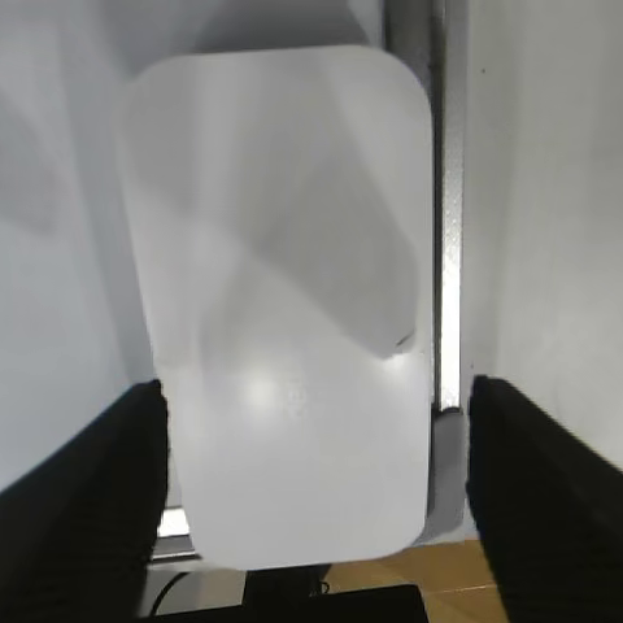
The eraser is roughly 0.06 m across.
